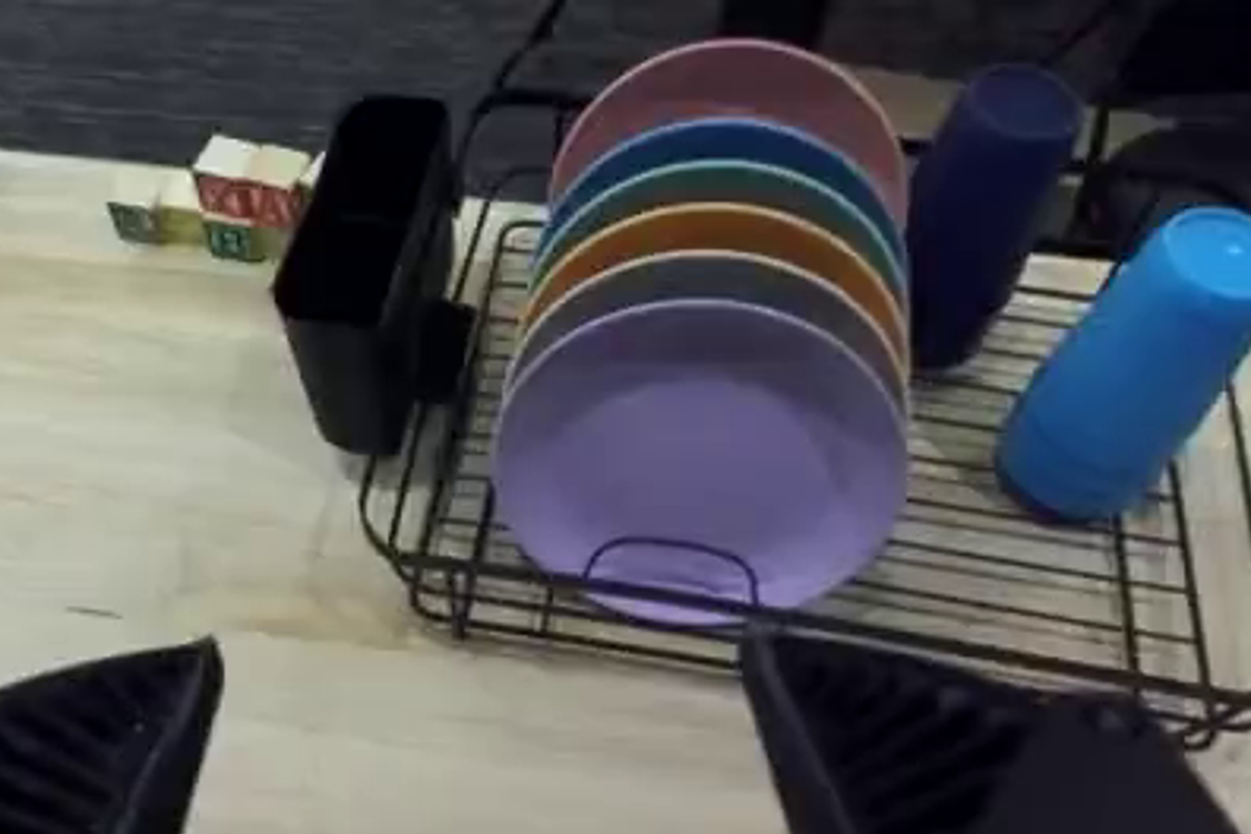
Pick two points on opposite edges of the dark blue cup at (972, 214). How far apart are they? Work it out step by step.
Actual size ≈ 6.2 cm
Edge pixels: (911, 188), (1033, 240)
Apparent size = √((1033 − 911)² + (240 − 188)²) = 133 px
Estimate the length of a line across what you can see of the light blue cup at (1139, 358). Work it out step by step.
Actual size ≈ 6.6 cm
Edge pixels: (1085, 318), (1209, 411)
Apparent size = √((1209 − 1085)² + (411 − 318)²) = 155 px
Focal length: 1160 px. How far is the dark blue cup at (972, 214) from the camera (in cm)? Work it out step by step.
Depth = focal length × actual size ÷ apparent size = 1160 × 6.2 ÷ 133 = 54.1 cm
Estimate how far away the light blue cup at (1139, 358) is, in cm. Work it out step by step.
Depth = focal length × actual size ÷ apparent size = 1160 × 6.6 ÷ 155 = 49.4 cm
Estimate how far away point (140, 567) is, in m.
0.58
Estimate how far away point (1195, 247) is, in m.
0.47
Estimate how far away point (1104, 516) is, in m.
0.57
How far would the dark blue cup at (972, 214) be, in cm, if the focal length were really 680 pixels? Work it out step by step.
Depth = focal length × actual size ÷ apparent size = 680 × 6.2 ÷ 133 = 31.7 cm
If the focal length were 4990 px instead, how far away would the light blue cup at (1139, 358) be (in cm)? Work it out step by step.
Depth = focal length × actual size ÷ apparent size = 4990 × 6.6 ÷ 155 = 212.5 cm
